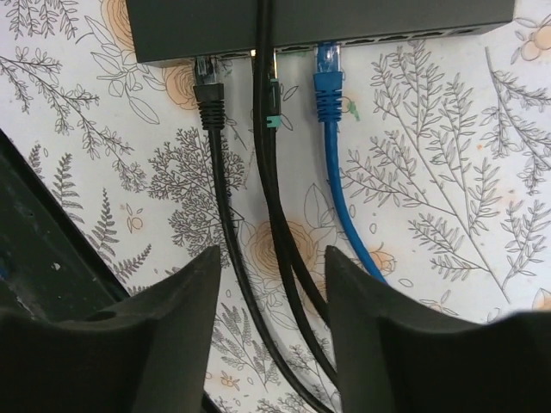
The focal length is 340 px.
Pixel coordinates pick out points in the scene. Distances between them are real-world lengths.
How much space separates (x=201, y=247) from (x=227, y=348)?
0.075 m

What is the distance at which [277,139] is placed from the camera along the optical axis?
181 mm

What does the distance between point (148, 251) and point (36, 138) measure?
0.308ft

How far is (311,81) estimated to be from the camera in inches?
6.70

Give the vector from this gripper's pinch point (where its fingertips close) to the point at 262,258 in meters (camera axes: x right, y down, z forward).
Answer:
(-0.007, 0.010, 0.055)

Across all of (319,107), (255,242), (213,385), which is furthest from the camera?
(213,385)

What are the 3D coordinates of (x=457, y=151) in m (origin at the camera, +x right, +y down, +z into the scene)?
(0.093, -0.030, 0.171)

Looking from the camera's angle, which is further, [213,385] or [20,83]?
[213,385]

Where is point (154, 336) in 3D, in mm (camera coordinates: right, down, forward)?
(-24, 25, 66)

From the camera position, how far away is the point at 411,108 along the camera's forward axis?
0.168 m

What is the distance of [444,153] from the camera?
172mm

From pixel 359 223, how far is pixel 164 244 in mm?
119

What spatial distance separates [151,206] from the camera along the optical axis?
0.204 meters

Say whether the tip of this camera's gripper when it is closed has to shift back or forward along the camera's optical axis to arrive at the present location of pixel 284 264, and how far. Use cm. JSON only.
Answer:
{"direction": "forward", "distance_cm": 4.6}

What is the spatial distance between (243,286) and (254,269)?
12mm

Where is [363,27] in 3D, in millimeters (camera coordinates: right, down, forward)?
(36, -75, 138)

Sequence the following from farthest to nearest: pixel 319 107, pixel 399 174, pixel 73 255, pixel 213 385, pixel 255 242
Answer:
1. pixel 213 385
2. pixel 73 255
3. pixel 255 242
4. pixel 399 174
5. pixel 319 107

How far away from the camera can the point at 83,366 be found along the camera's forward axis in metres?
0.048

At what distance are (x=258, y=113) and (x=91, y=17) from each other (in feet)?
0.342

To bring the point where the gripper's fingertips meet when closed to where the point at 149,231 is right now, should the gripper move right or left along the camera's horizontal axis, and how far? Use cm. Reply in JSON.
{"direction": "left", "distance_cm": 7.7}

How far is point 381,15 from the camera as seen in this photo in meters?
0.135

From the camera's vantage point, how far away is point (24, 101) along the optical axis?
19.3 centimetres

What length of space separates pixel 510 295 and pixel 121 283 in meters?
0.239

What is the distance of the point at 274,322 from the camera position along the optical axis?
217mm

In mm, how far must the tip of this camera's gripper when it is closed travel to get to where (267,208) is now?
49

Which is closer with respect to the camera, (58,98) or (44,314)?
(58,98)

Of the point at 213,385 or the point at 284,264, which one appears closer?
the point at 284,264
